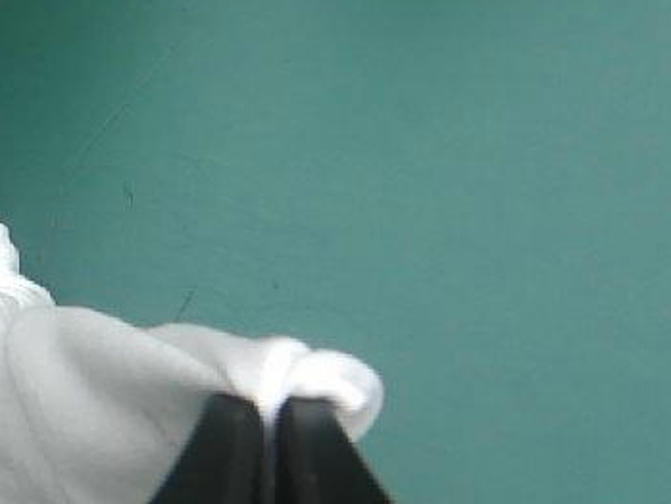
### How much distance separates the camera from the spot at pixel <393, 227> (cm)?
40.9cm

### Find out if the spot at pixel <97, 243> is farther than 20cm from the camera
yes

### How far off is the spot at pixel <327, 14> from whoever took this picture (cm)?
43.4cm

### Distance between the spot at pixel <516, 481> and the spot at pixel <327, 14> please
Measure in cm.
21.8cm

